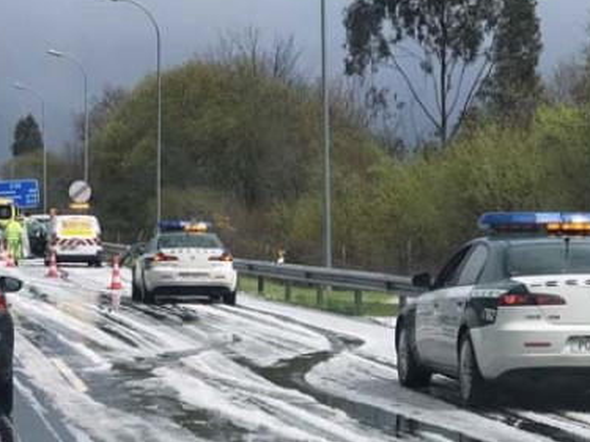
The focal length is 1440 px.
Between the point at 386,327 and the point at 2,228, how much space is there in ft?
139

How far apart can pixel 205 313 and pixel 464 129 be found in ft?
71.8

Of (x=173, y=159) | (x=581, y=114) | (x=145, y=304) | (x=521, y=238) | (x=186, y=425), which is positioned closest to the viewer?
(x=186, y=425)

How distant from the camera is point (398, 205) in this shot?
43.1 metres

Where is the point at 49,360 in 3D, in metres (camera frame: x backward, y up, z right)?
(-16.55, -1.63, -2.85)

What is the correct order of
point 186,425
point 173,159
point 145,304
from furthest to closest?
point 173,159, point 145,304, point 186,425

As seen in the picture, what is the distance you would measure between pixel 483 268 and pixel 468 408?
1.29m

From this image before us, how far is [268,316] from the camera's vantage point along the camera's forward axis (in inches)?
985

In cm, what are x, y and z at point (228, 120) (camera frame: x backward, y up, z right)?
(-6981, 488, -320)

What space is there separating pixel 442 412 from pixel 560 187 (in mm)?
25814

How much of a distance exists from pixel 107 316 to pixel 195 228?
9.37 metres

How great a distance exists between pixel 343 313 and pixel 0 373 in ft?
51.3

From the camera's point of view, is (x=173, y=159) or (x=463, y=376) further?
(x=173, y=159)

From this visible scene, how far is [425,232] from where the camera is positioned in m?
41.7

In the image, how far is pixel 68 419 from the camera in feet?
37.8

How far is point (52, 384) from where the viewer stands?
14.1 m

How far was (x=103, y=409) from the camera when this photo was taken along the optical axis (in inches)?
479

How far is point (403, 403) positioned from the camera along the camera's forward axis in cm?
1309

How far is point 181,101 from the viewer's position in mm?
73075

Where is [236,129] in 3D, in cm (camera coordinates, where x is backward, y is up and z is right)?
(-6984, 442, -282)

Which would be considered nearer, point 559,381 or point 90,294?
point 559,381

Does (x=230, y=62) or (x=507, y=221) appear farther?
(x=230, y=62)

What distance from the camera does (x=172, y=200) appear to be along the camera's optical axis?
224 feet
